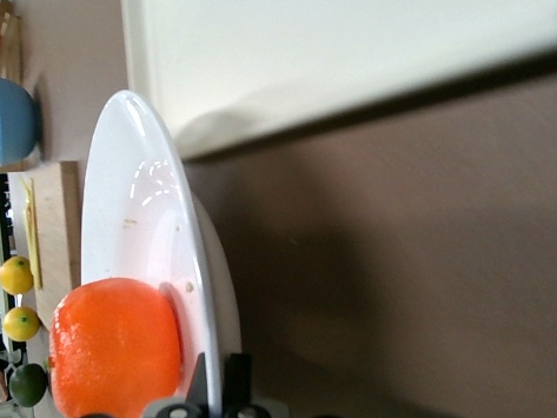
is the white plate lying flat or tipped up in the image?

It looks tipped up on its side in the image, which seems to be rotated.

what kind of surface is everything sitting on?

plain brownish-grey tabletop

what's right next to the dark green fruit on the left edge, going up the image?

A yellow fruit is next to it, with another yellow one beyond that.

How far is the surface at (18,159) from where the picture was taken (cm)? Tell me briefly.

The z-distance from the camera to the surface at (18,159) is 67.4 centimeters.

